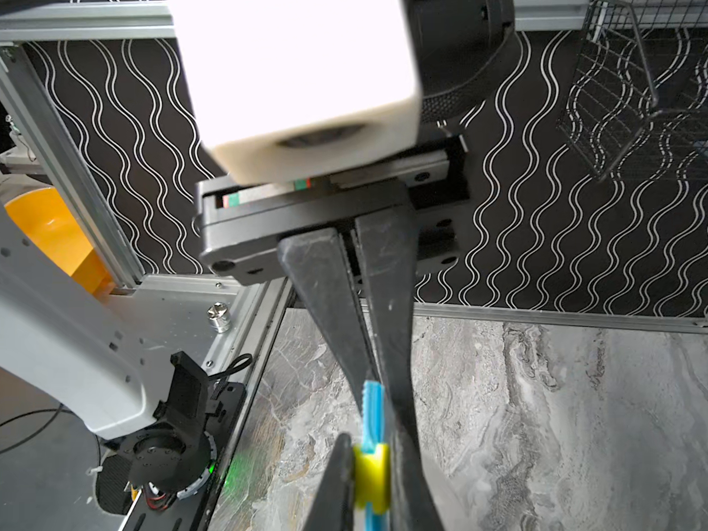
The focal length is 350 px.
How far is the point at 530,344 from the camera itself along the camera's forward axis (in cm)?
51.0

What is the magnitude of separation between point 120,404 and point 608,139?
578mm

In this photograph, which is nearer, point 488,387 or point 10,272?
point 10,272

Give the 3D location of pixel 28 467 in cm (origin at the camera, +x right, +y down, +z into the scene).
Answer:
(-37.1, 21.6, 43.6)

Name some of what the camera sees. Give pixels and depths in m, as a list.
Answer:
- yellow slider (370, 476): 0.085 m

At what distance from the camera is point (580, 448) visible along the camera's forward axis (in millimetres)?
404

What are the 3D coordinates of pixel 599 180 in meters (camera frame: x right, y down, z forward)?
(0.332, -0.107, 0.452)

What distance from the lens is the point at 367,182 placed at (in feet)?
0.391

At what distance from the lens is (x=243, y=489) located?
40.5cm

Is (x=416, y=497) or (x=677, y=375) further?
(x=677, y=375)

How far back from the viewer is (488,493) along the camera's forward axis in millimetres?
380

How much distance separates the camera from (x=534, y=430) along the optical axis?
0.422 m

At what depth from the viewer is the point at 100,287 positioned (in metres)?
0.639

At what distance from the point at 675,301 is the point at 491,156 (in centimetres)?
42.1

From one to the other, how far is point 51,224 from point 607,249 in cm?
103.6

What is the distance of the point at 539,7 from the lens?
0.335m

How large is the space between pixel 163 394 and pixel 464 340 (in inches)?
15.29

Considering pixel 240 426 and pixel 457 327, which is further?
pixel 457 327
